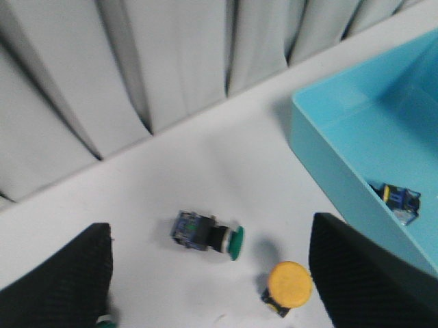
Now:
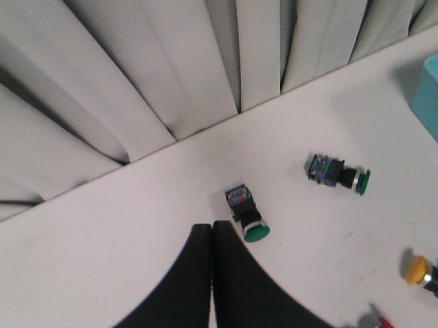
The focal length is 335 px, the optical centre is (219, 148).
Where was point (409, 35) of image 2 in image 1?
[288, 66]
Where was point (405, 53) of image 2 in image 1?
[284, 86]
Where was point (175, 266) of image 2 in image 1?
on the gripper
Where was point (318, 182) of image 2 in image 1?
[186, 247]
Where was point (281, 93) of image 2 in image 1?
[151, 134]
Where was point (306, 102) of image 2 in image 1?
[179, 143]
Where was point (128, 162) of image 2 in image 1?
out of view
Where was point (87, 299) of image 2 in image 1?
out of view
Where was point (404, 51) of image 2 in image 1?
[282, 84]
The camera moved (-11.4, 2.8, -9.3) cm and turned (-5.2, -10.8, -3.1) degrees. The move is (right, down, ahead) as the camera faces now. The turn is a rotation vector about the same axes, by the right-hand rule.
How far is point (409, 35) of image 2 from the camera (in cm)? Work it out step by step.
In image 1: (288, 66)
Lens distortion: small
Corrected for the turn = (288, 66) rotated by (5.2, 10.8, 3.1) degrees = (366, 33)
Parallax in x = 366 - 409 = -43 px
Pixels from centre = 366 - 219 = 147 px
Depth = (focal length * move right - pixels from centre * move ahead) / parallax = (335 * (-11.4) - 147 * (-9.3)) / (-43) = (-3819 - (-1367.1)) / (-43) = -2451.9 / (-43) = 57.0 cm
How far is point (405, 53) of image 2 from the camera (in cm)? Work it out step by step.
In image 1: (284, 86)
Lens distortion: small
Corrected for the turn = (284, 86) rotated by (5.2, 10.8, 3.1) degrees = (360, 55)
Parallax in x = 360 - 405 = -45 px
Pixels from centre = 360 - 219 = 141 px
Depth = (focal length * move right - pixels from centre * move ahead) / parallax = (335 * (-11.4) - 141 * (-9.3)) / (-45) = (-3819 - (-1311.3)) / (-45) = -2507.7 / (-45) = 55.7 cm
